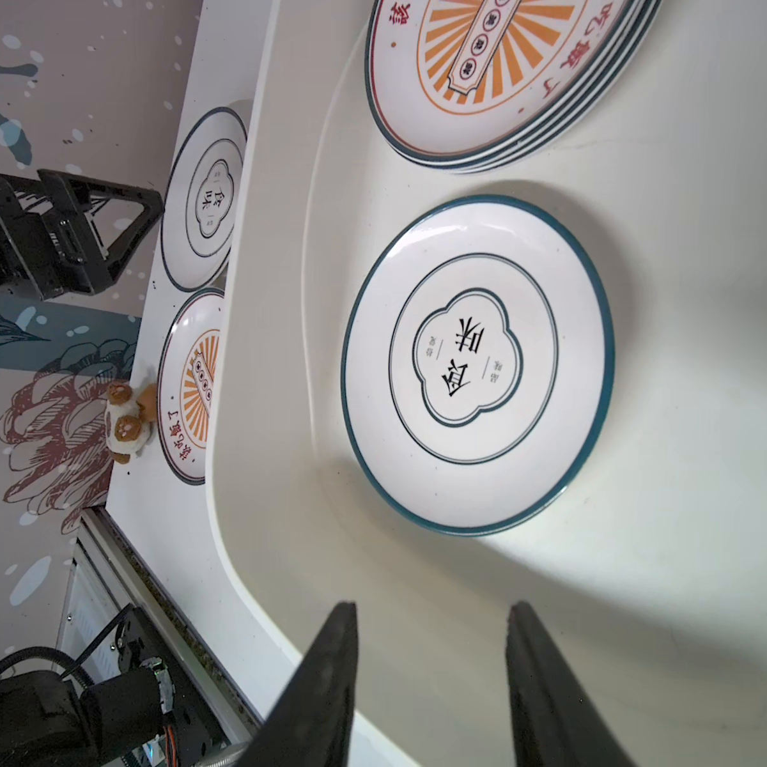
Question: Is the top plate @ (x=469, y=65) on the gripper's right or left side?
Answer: Right.

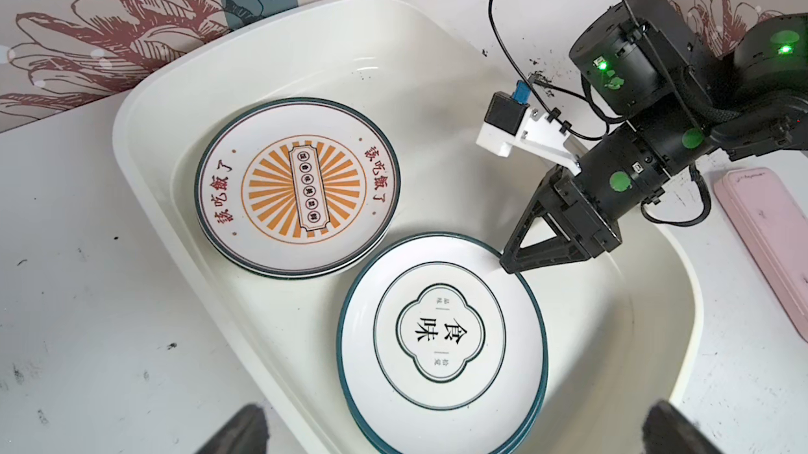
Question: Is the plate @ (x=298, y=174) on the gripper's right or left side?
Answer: Left.

